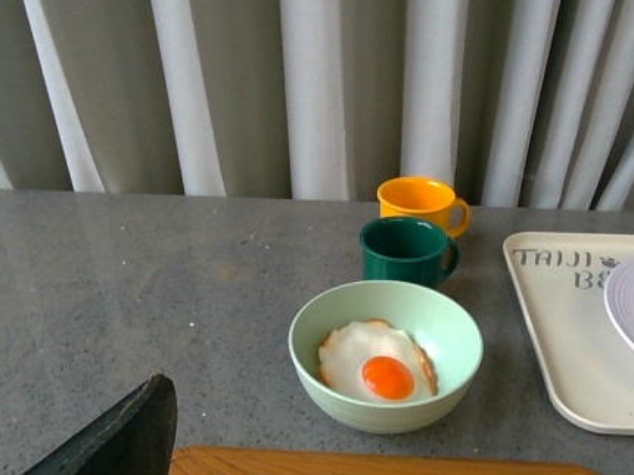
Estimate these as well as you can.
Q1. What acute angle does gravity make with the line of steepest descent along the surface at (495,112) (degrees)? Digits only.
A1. 3

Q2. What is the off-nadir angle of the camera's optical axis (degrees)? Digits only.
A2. 61

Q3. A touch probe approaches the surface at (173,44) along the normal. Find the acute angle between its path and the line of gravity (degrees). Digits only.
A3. 83

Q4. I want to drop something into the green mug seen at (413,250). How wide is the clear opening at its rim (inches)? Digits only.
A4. 2.6

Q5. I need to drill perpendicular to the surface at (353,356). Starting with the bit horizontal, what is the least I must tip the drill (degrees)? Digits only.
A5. 80

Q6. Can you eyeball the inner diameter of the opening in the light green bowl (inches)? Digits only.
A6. 4.8

